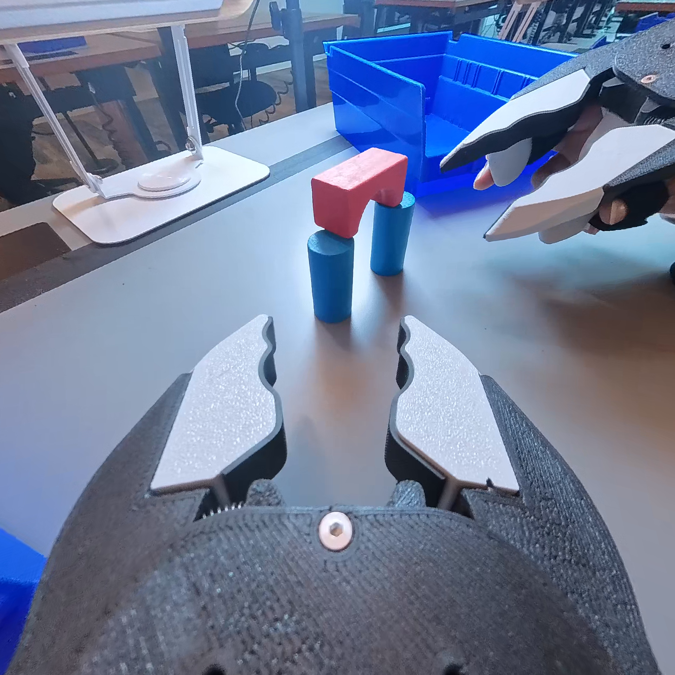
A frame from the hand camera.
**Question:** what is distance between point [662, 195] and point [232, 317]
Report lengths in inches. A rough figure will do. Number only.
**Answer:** 11

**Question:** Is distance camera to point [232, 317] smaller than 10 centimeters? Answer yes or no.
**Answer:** no

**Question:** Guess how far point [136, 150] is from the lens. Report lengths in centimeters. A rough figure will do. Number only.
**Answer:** 131

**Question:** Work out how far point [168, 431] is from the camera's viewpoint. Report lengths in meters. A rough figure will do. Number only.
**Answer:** 0.07

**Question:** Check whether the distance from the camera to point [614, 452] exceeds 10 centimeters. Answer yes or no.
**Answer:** yes

